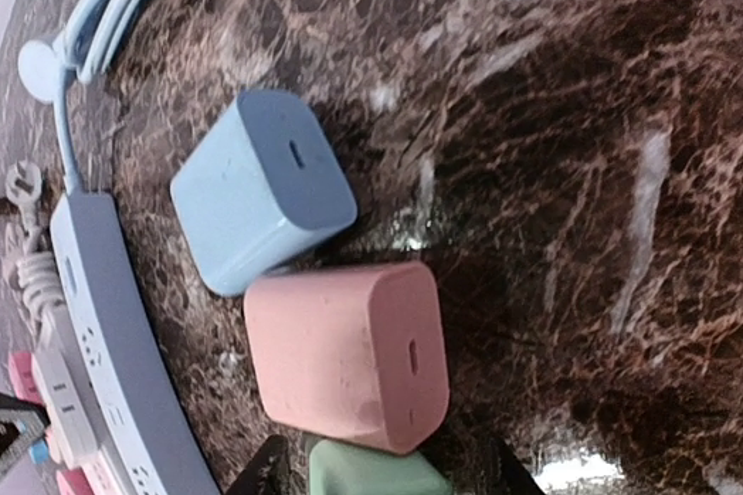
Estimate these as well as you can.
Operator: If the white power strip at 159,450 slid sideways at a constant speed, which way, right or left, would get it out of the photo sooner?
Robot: Left
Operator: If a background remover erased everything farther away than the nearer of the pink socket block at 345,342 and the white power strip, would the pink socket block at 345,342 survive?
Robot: Yes
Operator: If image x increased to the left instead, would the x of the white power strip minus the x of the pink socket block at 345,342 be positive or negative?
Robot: Positive
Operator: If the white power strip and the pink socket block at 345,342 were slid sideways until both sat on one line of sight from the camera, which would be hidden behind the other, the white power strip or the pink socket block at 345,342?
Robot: The white power strip
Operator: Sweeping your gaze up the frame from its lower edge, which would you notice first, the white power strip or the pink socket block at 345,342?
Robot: The white power strip
